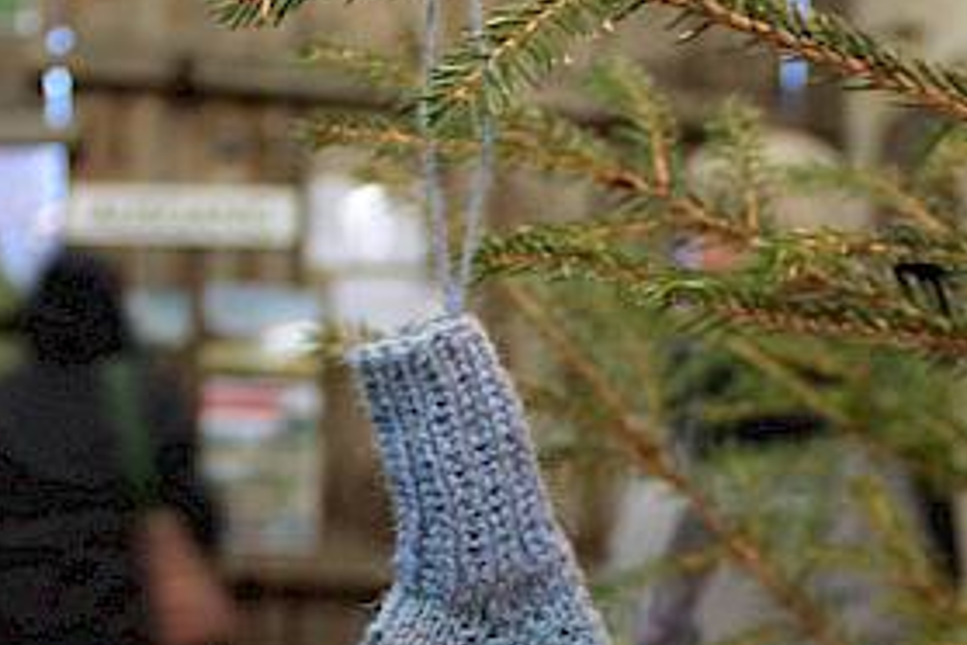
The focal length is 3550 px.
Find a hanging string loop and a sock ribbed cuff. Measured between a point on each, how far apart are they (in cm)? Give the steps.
Hanging string loop: at (431, 154), depth ≈ 63.4 cm
Sock ribbed cuff: at (455, 459), depth ≈ 63.8 cm
Gap in the image plane ≈ 5.5 cm
Depth gap = 63.8 − 63.4 = 0.4 cm
Distance = √(gap in the image plane² + depth gap²) = √(5.5² + 0.4²) = 5.5 cm
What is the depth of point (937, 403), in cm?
85.7
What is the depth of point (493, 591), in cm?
64.4
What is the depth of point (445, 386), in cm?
63.8
